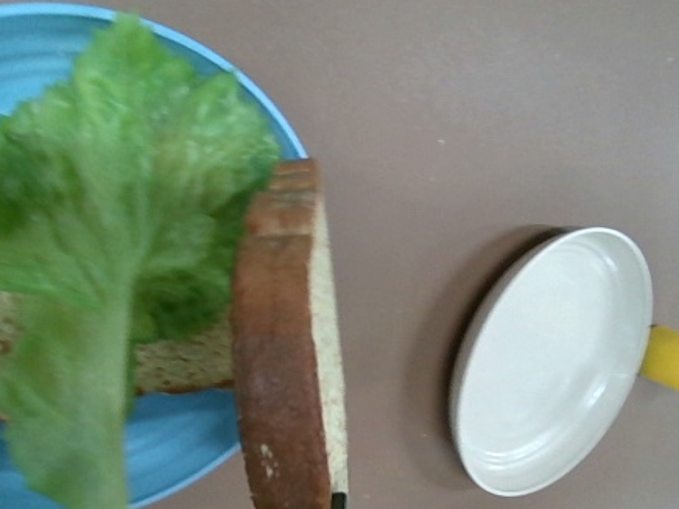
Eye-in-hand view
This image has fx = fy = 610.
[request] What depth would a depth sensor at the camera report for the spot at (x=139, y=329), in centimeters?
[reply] 20.6 centimetres
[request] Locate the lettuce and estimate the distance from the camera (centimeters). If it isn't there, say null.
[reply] (x=105, y=231), 19.4 centimetres
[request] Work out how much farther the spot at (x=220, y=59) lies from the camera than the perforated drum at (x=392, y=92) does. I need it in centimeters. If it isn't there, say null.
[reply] null
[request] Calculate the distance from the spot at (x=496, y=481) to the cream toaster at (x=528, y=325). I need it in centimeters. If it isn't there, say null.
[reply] null
